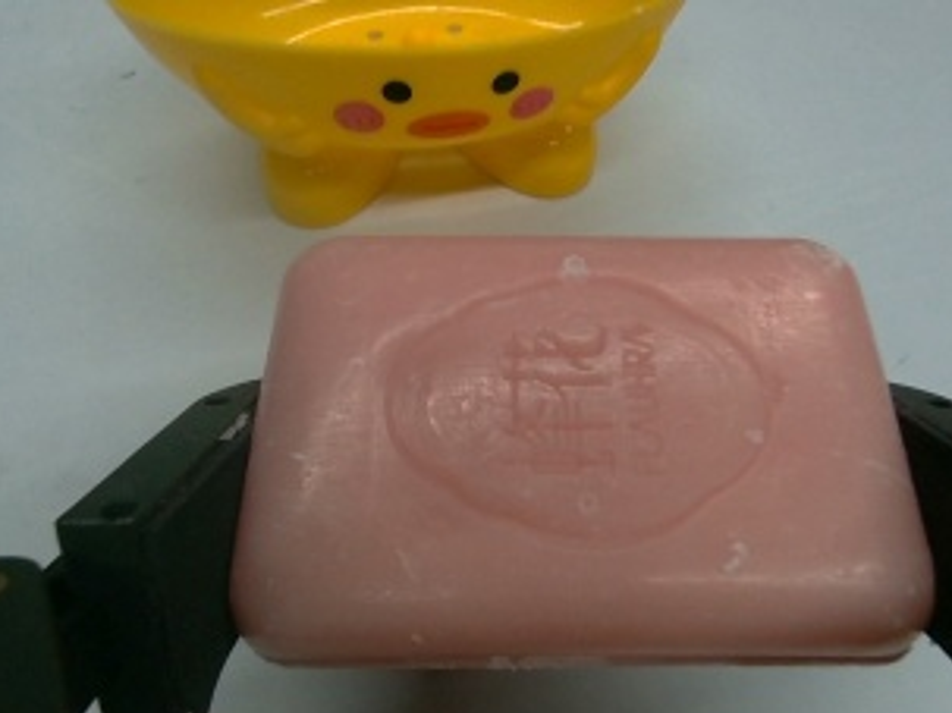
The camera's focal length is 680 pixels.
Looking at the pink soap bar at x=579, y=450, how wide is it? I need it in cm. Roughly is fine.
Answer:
5 cm.
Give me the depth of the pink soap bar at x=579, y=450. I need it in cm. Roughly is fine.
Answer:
7 cm.
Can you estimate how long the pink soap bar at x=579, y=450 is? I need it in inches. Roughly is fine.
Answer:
3 in.
